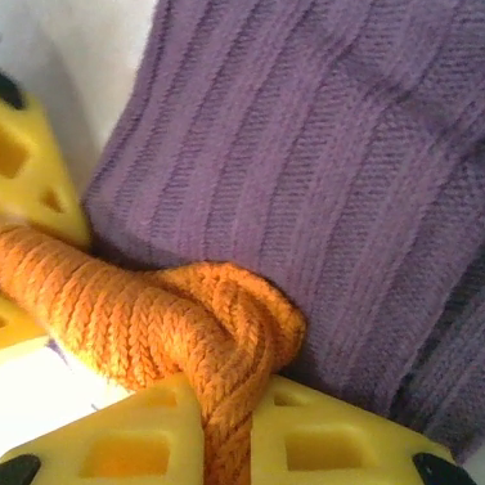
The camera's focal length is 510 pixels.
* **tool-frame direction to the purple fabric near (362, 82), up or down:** Up.
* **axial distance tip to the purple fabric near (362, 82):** 0.4 inches.
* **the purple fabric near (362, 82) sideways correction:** Right: 0.9 inches.
